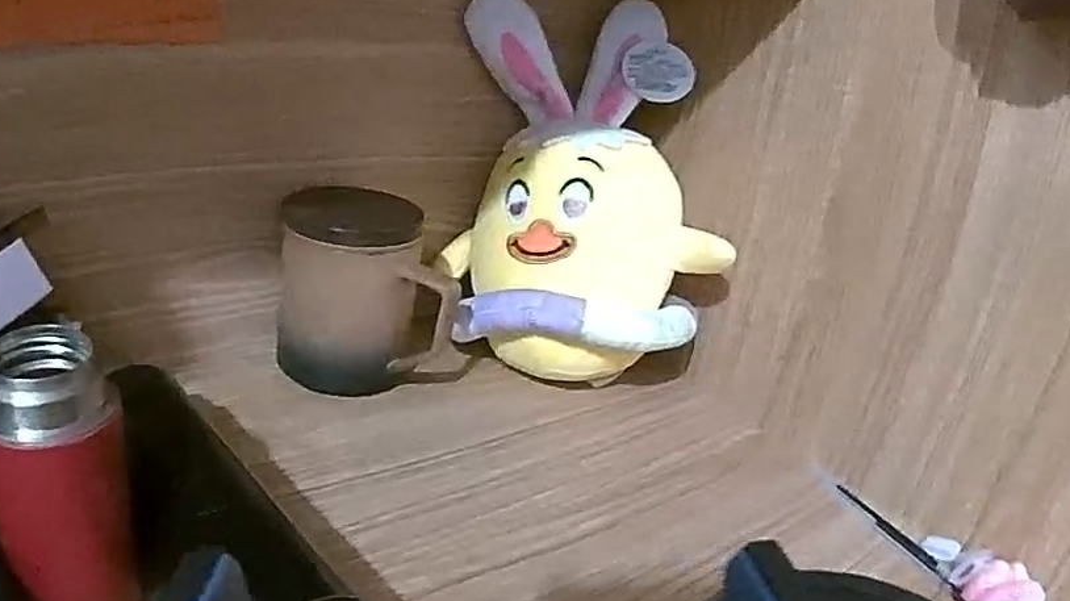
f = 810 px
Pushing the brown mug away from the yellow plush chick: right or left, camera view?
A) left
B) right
A
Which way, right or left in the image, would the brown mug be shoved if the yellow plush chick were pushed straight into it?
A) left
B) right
A
